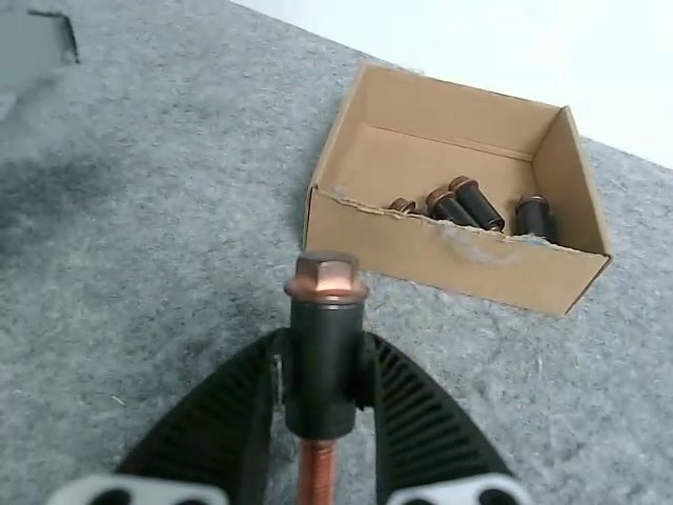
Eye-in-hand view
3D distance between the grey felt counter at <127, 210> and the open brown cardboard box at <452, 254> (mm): 183
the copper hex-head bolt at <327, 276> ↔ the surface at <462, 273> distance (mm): 155
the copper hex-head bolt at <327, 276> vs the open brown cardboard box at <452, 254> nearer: copper hex-head bolt
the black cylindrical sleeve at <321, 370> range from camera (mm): 113
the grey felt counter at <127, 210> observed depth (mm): 271
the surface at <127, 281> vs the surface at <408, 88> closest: surface at <127, 281>
